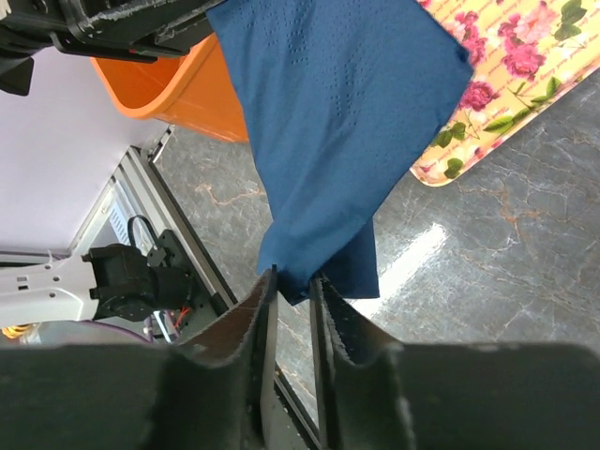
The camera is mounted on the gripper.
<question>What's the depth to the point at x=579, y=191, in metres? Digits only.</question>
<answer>0.302</answer>
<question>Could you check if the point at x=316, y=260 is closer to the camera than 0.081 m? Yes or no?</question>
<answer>no</answer>
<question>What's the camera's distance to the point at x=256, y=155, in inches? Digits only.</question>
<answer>5.8</answer>
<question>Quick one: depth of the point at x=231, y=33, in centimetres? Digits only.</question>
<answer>12.8</answer>
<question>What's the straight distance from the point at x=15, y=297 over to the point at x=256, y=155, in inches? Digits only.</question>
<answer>14.1</answer>
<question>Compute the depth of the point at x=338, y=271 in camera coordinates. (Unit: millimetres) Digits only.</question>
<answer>146</answer>
